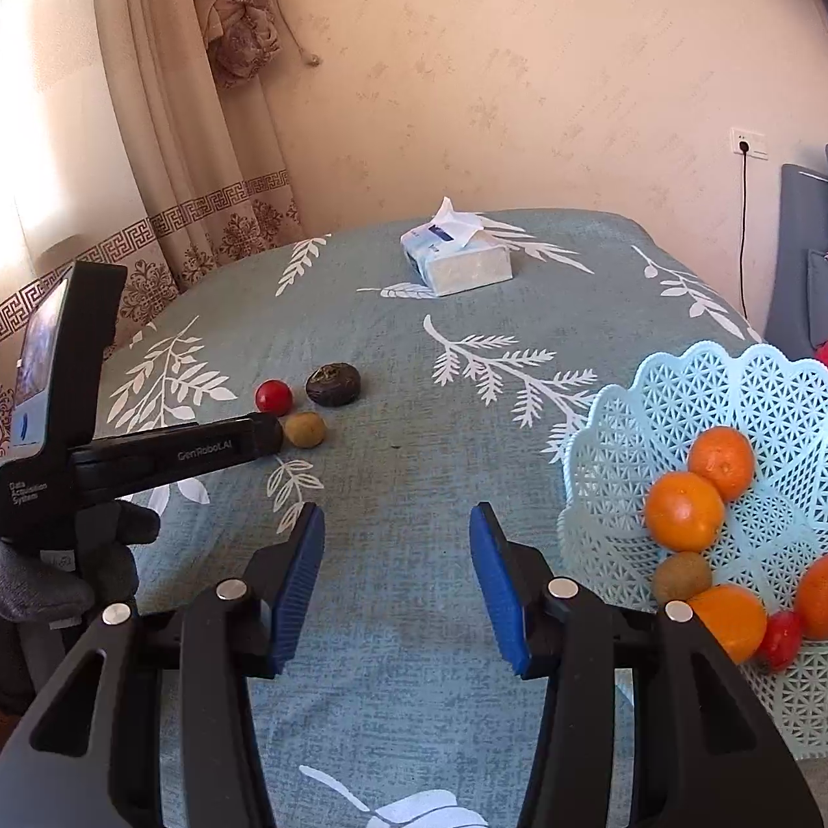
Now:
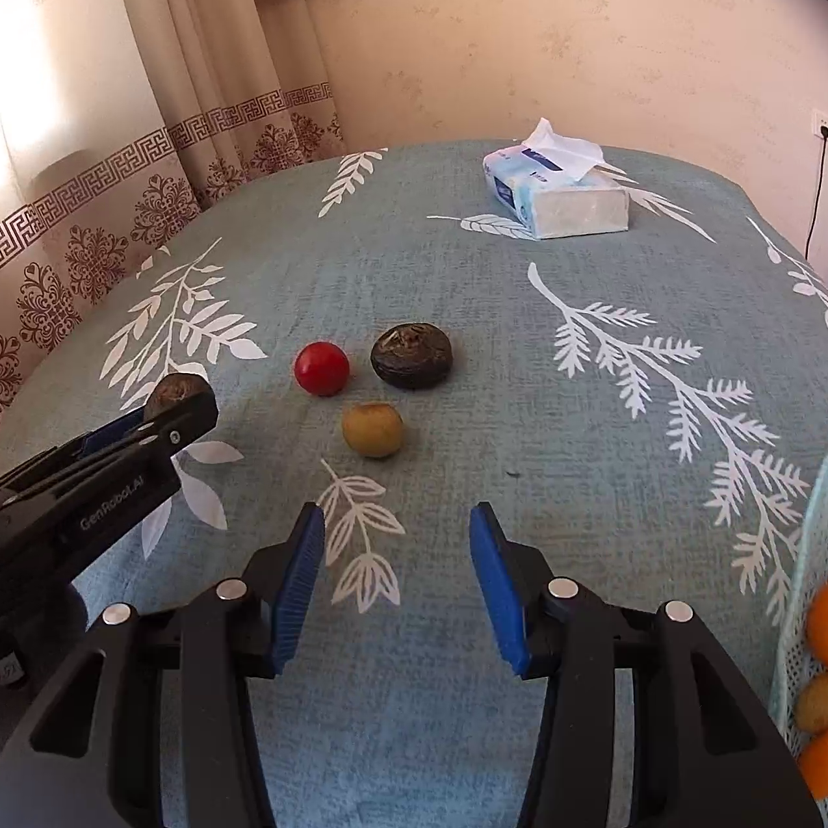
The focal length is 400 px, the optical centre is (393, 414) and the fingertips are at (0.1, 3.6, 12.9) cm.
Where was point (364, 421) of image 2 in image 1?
[296, 421]
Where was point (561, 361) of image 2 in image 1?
[438, 377]
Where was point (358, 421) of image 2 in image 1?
[292, 421]
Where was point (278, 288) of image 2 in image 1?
[244, 352]
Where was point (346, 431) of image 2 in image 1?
[286, 431]
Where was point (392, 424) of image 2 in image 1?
[316, 423]
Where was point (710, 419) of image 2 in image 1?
[553, 398]
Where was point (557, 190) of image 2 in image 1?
[446, 257]
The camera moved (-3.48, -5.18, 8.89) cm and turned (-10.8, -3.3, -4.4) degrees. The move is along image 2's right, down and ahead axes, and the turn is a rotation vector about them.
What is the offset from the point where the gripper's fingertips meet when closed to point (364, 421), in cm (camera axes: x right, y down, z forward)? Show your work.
In image 1: (296, 421)
Lens distortion: small
Without the rotation = (296, 421) rotated by (10.8, 3.3, 4.4) degrees = (321, 339)
Disparity in y = 339 - 421 = -82 px
Pixels from centre = 339 - 414 = -75 px
Depth = (focal length · move down - pixels from centre · move ahead) / disparity = (400 · (-5.18) - (-75) · 8.89) / (-82) = (-2072 - (-666.75)) / (-82) = -1405.25 / (-82) = 17.1 cm
Right of the camera = (x - centre x) · depth / focal length = (364 - 393) · 17.1 / 400 = -1.2 cm
Down from the camera = (y - centre y) · depth / focal length = (421 - 414) · 17.1 / 400 = 0.3 cm
From the fingertips = (right, down, depth) - fingertips = (-1.2, 0.3, 17.1) - (0.1, 3.6, 12.9) = (-1.3, -3.3, 4.2) cm
Is that point where the fingertips would close? no
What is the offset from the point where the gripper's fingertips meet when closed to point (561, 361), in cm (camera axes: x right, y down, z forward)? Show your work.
In image 1: (438, 377)
Lens distortion: too large to triangulate
Depth by eye ≈ 19.8 cm
Right of the camera ≈ 9.0 cm
Down from the camera ≈ -2.8 cm
From the fingertips = (right, down, depth) - fingertips = (9.0, -2.8, 19.8) - (0.1, 3.6, 12.9) = (8.9, -6.4, 6.9) cm
Is that point where the fingertips would close? no
